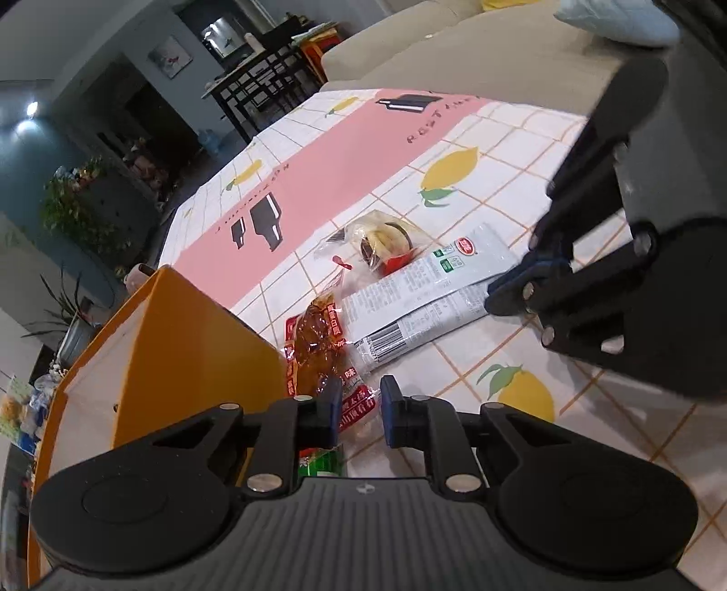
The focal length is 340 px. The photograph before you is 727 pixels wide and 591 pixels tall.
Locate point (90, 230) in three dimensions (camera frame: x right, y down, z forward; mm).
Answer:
(-2342, -645, 2122)

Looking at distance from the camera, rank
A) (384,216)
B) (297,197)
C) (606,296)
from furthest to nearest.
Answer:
(297,197), (384,216), (606,296)

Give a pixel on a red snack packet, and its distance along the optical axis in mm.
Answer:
(317, 345), 202 mm

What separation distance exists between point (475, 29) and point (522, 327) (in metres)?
0.77

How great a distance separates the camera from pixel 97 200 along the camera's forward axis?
7.314 feet

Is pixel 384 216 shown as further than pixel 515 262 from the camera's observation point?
Yes

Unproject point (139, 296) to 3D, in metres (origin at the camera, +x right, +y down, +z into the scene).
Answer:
(-0.141, -0.006, 0.178)

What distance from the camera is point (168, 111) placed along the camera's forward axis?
394.5 centimetres

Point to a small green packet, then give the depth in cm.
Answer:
(320, 463), 16.0 cm

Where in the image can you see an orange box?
(150,363)

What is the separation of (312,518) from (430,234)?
0.22m

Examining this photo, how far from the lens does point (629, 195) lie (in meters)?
0.08

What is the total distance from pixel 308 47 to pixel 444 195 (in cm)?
272.4

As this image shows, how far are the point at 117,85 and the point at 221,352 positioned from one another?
5863 mm

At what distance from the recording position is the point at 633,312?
0.226 feet

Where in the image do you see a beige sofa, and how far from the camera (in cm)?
(477,68), 41.0 cm

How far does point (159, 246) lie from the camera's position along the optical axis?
2.63 meters

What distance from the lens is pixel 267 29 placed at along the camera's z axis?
3.35 metres

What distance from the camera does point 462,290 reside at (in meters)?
0.19

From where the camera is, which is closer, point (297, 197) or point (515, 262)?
point (515, 262)

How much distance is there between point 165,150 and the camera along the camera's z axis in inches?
172.43

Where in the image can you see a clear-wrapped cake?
(386, 240)

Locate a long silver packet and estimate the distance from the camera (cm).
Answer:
(422, 296), 20.0 cm
